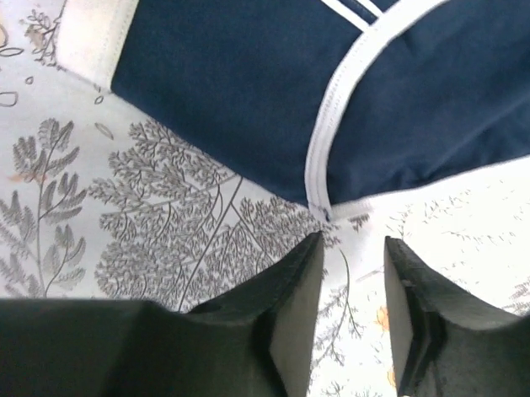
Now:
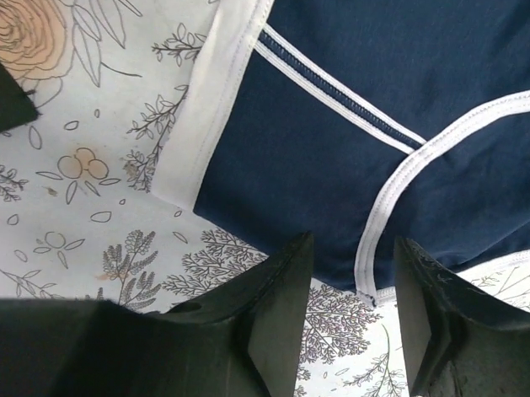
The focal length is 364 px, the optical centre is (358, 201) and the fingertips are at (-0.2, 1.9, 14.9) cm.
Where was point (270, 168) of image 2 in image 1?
[202, 42]
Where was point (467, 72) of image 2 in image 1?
out of view
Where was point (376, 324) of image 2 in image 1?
[333, 249]
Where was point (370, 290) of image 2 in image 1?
[323, 203]
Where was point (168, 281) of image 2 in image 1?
[95, 186]
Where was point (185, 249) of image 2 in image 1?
[111, 146]
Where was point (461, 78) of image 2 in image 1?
out of view
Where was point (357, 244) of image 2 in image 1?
[307, 145]
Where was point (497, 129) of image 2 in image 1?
[467, 8]
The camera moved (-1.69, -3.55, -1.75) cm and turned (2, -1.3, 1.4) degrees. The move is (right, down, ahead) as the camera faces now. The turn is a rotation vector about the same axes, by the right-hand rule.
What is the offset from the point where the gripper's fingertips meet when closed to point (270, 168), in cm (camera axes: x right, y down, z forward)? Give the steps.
In image 1: (202, 42)
Lens distortion: small
Without the rotation = (202, 42) rotated by (-2, 1.3, -1.4) degrees = (210, 62)
Shift in y = 62 - 168 = -106 px
Pixels from centre = 62 - 201 = -139 px
Depth = (focal length · move down - pixels from centre · move ahead) / shift = (364 · (-3.55) - (-139) · (-1.75)) / (-106) = (-1292.2 - 243.25) / (-106) = -1535.45 / (-106) = 14.5 cm
Right of the camera = (x - centre x) · depth / focal length = (270 - 358) · 14.5 / 364 = -3.5 cm
Down from the camera = (y - centre y) · depth / focal length = (168 - 201) · 14.5 / 364 = -1.3 cm
From the fingertips = (right, down, depth) - fingertips = (-3.5, -1.3, 14.5) - (-0.2, 1.9, 14.9) = (-3.3, -3.2, -0.4) cm
Would the fingertips close on that exact spot? no
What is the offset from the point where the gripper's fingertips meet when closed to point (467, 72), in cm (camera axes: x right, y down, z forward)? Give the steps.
In image 1: out of view, so can't triangulate
Depth by eye ≈ 13.1 cm
Right of the camera = (x - centre x) · depth / focal length = (467 - 358) · 13.1 / 364 = 3.9 cm
Down from the camera = (y - centre y) · depth / focal length = (72 - 201) · 13.1 / 364 = -4.6 cm
From the fingertips = (right, down, depth) - fingertips = (3.9, -4.6, 13.1) - (-0.2, 1.9, 14.9) = (4.1, -6.5, -1.8) cm
Would the fingertips close on that exact spot? no
